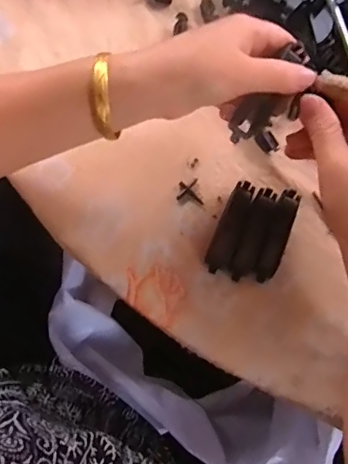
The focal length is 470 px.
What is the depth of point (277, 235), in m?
0.362
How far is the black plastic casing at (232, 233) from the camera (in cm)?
37.0
